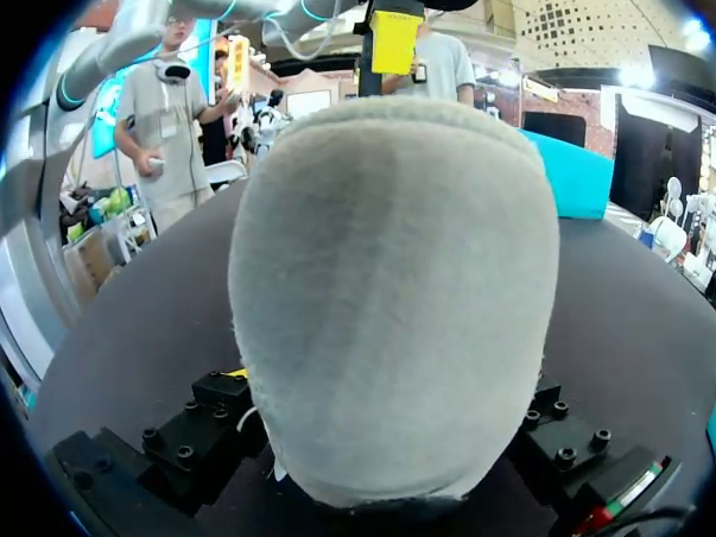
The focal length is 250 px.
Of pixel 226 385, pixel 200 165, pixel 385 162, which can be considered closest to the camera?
pixel 385 162

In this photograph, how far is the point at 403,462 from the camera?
1.54 inches

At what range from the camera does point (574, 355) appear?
0.373 ft

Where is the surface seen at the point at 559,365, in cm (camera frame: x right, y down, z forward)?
(12.7, 6.2, 11.1)

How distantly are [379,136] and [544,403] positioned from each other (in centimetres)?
9.0

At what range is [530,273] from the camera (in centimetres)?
3.6

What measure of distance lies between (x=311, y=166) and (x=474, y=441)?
0.202 ft

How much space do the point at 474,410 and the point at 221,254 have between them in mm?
310

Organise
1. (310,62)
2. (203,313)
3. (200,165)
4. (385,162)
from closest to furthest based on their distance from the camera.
1. (385,162)
2. (203,313)
3. (200,165)
4. (310,62)

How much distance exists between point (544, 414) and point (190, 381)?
0.184 m

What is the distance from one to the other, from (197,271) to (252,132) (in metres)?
3.371

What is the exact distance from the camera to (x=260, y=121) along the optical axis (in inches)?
93.69

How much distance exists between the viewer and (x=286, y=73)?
15.669 feet

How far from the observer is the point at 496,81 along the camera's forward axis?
11.711 ft

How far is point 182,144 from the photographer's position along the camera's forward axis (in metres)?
0.696

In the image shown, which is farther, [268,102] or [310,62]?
[310,62]

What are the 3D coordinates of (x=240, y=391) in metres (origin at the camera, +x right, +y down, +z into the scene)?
(-0.039, 0.039, 0.068)

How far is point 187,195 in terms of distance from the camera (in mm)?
775

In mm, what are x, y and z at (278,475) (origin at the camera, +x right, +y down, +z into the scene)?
(-36, 87, 75)

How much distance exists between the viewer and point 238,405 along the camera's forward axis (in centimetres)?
6.4

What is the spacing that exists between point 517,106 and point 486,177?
241.87 inches

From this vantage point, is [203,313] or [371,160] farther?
[203,313]
